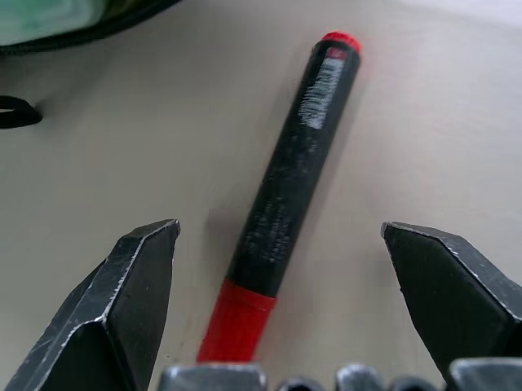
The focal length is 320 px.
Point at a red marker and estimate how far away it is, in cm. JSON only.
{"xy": [285, 188], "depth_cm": 10.6}
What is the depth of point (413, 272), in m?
0.08
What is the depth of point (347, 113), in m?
0.12
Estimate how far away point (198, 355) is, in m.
0.11
